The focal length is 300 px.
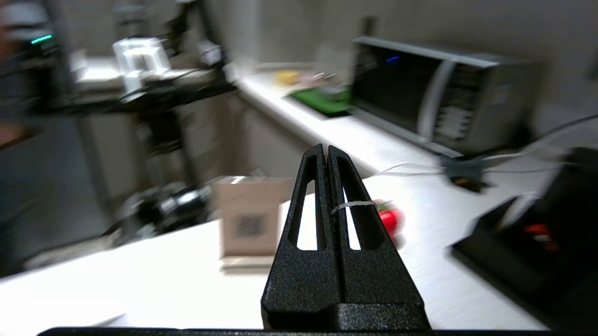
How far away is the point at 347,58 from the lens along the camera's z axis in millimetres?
1579

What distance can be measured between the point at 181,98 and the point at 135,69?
0.669ft

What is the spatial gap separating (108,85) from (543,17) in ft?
5.413

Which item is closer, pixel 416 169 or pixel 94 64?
pixel 416 169

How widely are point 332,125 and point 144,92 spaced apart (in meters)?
0.687

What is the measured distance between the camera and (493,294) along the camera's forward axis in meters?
0.477

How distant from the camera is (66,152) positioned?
1.435m

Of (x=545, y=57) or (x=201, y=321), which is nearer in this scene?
(x=201, y=321)

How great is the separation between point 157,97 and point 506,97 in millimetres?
1117

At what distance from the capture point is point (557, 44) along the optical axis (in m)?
0.871

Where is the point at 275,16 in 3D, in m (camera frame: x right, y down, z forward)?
(-0.129, -0.799, 1.557)

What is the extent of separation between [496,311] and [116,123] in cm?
164.9

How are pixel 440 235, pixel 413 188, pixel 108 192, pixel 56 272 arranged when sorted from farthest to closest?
pixel 108 192 → pixel 413 188 → pixel 440 235 → pixel 56 272

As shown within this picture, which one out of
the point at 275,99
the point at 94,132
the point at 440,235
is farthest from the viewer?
the point at 94,132

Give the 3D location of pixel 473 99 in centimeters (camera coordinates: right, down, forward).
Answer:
(43.6, -18.3, 76.7)

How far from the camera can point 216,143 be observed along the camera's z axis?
179.1cm

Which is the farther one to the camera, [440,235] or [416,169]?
[416,169]

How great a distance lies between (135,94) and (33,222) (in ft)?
3.186

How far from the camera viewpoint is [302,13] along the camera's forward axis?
1.631 m

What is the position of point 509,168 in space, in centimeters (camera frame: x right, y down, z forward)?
(60.6, -1.0, 88.3)

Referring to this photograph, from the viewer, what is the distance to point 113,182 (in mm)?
1614

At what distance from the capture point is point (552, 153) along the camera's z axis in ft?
3.073

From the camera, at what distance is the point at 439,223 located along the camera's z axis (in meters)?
0.624
